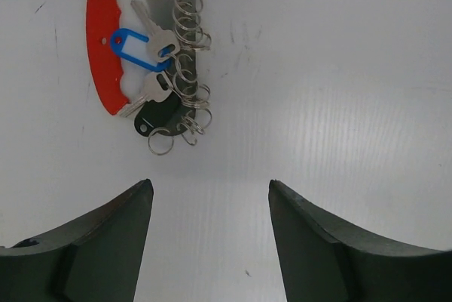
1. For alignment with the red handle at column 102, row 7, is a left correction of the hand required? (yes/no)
yes
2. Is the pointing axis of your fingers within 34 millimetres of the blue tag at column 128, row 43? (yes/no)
no
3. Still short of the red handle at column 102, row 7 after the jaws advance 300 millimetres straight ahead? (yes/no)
no
